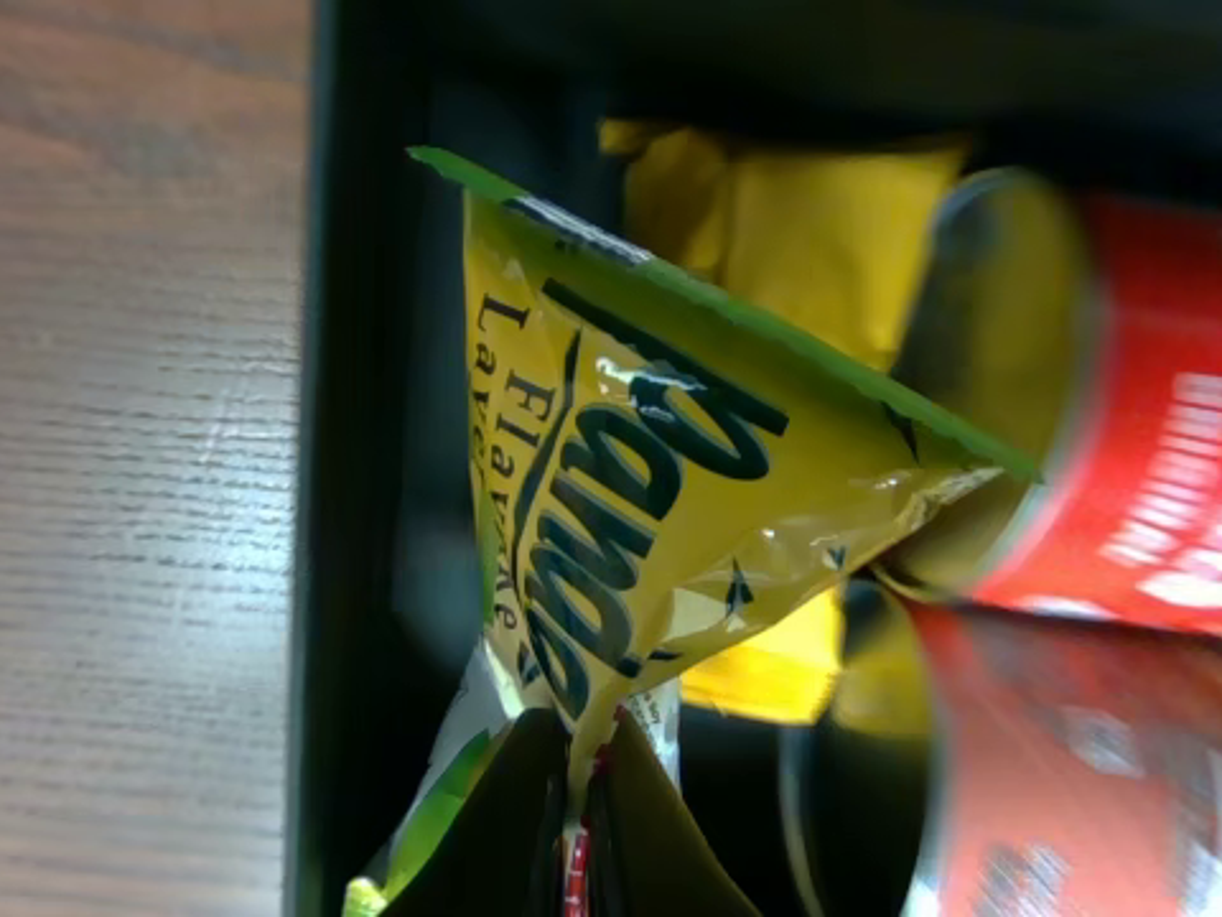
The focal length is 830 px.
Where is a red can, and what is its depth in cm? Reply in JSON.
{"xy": [1144, 332], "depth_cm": 10.6}
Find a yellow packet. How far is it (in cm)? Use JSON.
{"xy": [703, 462], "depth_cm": 7.5}
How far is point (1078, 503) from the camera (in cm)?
10.8
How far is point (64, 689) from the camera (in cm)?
18.6
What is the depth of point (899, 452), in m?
0.072
